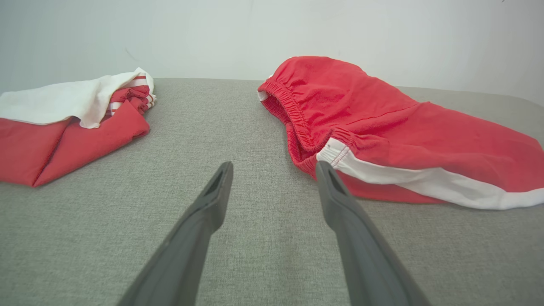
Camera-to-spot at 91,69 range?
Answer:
about 55.7 centimeters
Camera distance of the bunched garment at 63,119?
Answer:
about 22.3 centimeters
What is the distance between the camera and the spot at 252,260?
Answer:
about 16.2 centimeters
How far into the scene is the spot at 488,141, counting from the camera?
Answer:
about 24.5 centimeters
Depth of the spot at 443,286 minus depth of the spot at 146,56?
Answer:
about -39.5 centimeters
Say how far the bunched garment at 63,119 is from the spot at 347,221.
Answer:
about 31.1 centimeters
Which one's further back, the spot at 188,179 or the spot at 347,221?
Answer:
the spot at 188,179
